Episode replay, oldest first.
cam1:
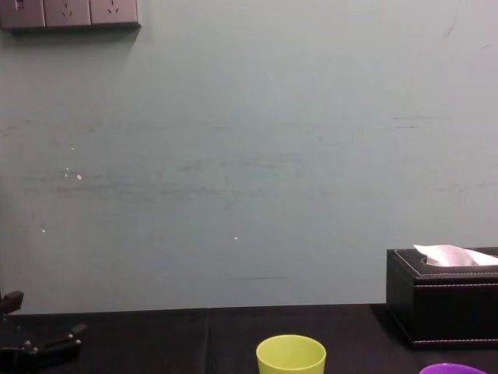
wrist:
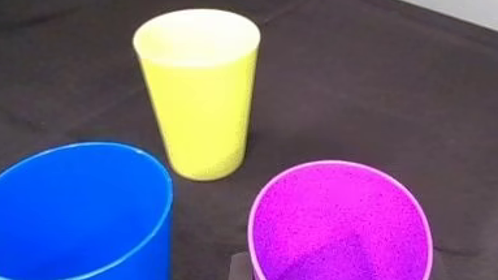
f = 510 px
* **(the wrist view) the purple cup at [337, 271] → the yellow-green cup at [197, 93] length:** 10.9 cm.
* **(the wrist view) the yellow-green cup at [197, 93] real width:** 5.4 cm.
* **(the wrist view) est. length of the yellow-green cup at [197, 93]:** 9.6 cm.
